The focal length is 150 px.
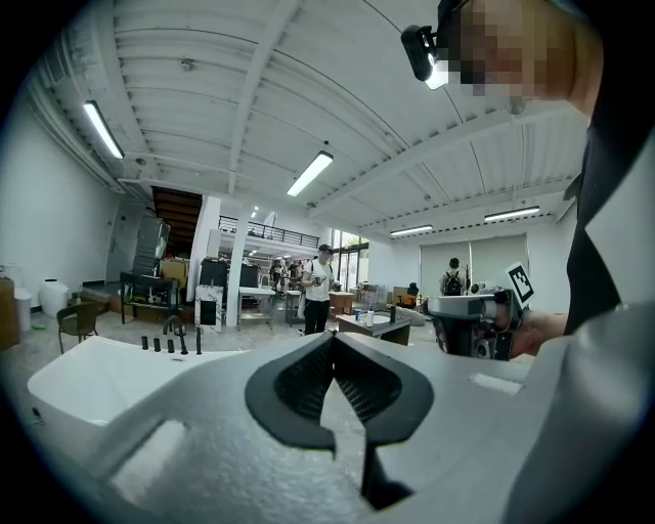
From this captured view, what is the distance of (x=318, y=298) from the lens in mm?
2174

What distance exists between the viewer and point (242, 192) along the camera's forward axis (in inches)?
118.36

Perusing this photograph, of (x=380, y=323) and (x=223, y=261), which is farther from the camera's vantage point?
(x=223, y=261)

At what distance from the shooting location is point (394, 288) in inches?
220.19

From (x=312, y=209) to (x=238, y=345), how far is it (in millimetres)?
3251

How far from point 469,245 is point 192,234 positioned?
829.2 cm

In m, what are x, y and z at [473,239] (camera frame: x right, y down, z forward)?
(4.481, -0.589, 3.810)

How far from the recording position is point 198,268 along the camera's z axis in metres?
2.90

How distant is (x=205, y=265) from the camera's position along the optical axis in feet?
9.10

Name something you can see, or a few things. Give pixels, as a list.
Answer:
- tub [92, 380]

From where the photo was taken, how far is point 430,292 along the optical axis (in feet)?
16.06

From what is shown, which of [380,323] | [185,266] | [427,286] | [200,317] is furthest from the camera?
[427,286]

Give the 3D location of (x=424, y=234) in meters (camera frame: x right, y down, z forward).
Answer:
(3.322, -0.845, 4.949)

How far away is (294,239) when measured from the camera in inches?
206.82

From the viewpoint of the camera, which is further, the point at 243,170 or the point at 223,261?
the point at 223,261

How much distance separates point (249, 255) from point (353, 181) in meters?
4.48

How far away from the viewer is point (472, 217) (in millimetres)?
3230

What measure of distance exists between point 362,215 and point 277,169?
2.55 metres
